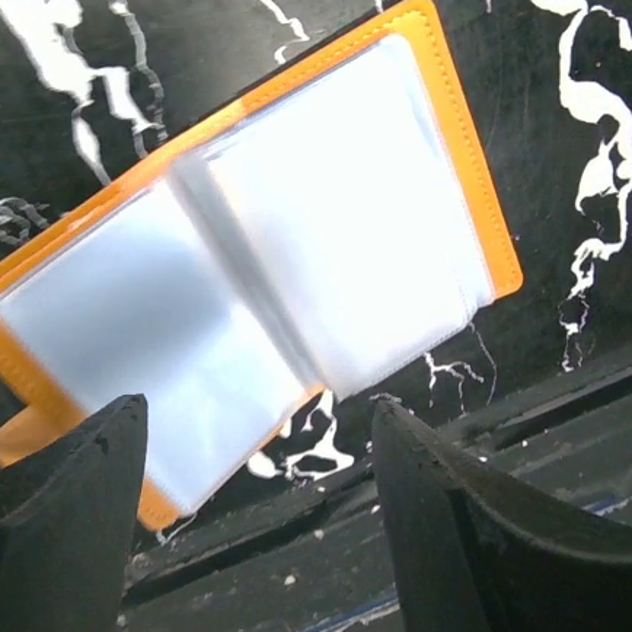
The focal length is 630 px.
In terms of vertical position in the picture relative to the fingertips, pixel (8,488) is further down.
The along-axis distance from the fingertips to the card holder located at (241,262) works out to 57 millimeters.
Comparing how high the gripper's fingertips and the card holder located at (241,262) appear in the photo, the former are lower.
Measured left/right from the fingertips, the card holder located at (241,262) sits 5 millimeters left.
